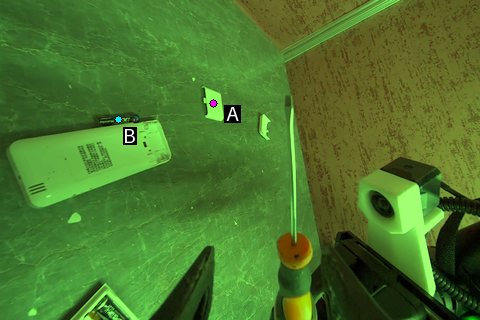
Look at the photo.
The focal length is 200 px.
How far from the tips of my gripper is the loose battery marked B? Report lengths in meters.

0.224

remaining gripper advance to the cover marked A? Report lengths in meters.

0.297

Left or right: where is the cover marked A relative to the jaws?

left

